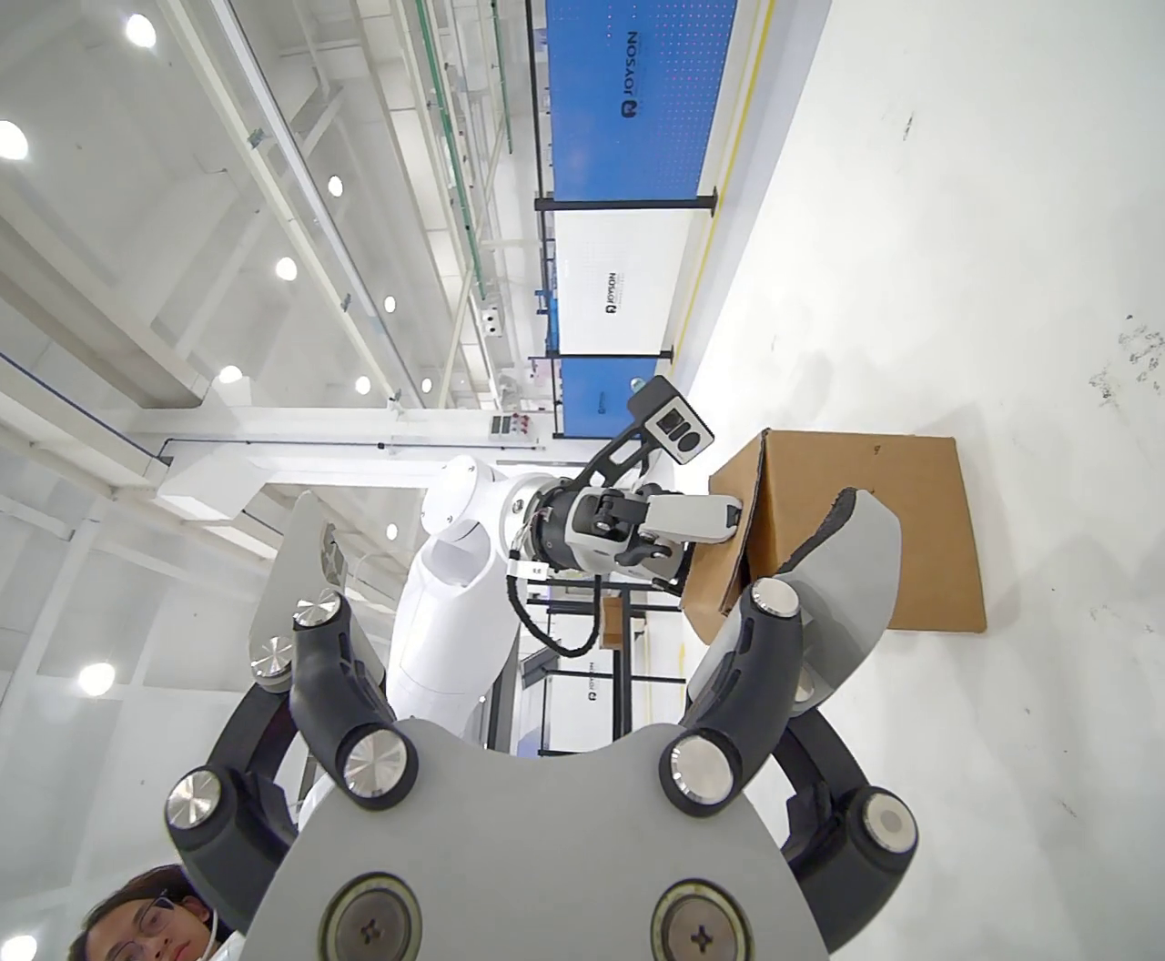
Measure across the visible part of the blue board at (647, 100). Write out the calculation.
Physical size: about 83.1 cm
Edges: (551, 100), (716, 100)
Apparent size = 716 - 551 = 165 px
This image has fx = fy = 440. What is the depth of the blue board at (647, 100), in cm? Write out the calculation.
Depth = focal length * physical size / apparent size = 440 * 83.1 / 165 = 221.6 cm
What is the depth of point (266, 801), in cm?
6.7
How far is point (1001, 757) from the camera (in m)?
0.147
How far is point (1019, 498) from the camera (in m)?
0.148
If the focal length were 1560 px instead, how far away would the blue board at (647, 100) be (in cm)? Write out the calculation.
Depth = focal length * physical size / apparent size = 1560 * 83.1 / 165 = 785.7 cm
